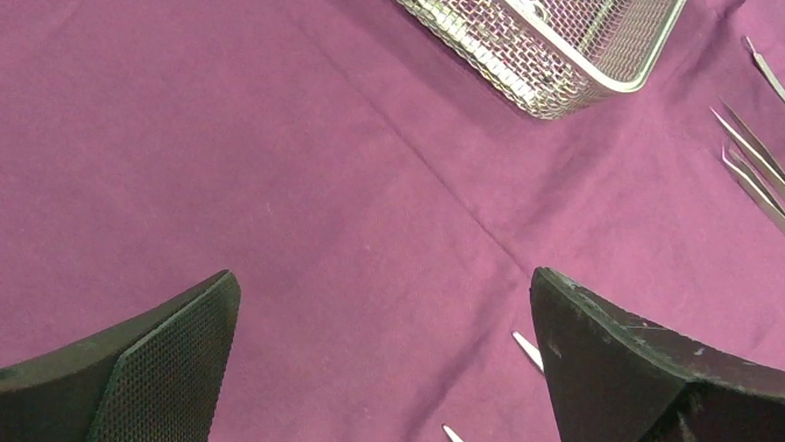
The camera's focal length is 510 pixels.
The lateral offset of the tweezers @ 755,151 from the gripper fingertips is 30.3 cm right.
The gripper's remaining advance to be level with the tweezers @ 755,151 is 22.2 cm.
